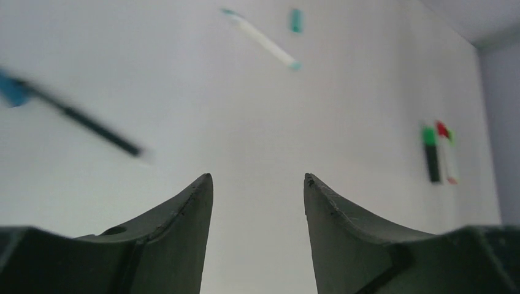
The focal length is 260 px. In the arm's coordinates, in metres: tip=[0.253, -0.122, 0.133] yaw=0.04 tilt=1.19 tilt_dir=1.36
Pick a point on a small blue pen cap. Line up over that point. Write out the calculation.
Small blue pen cap: at (13, 92)
Going straight down, the gripper lands at: (191, 192)
Offset right in the picture ≈ -0.139 m
Offset up in the picture ≈ 0.070 m
Picture right, in the arm's axes = (cos(yaw), sin(yaw)) = (cos(0.04), sin(0.04)) = (0.999, 0.040)
Picture up, in the arm's axes = (-sin(yaw), cos(yaw)) = (-0.040, 0.999)
Move = offset right × picture right + offset up × picture up = -0.139 × (0.999, 0.040) + 0.070 × (-0.040, 0.999) = (-0.142, 0.064) m
Target = tip + move = (0.253, -0.122) + (-0.142, 0.064) = (0.111, -0.058) m
Length of the move = √((-0.142)² + 0.064²) = 0.156 m
Already lined up (within 0.02 m)? 0.156 ≥ 0.02, so no
